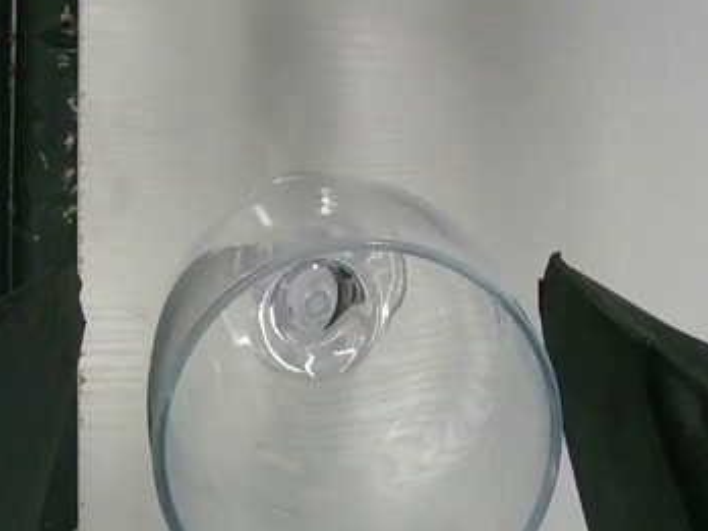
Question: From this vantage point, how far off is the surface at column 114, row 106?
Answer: 29.7 centimeters

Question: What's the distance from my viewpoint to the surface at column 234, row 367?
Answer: 31.7 centimeters

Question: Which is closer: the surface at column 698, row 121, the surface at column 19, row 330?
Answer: The surface at column 19, row 330

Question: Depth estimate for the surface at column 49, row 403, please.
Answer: 13.4 centimeters

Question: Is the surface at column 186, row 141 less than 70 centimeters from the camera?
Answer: Yes

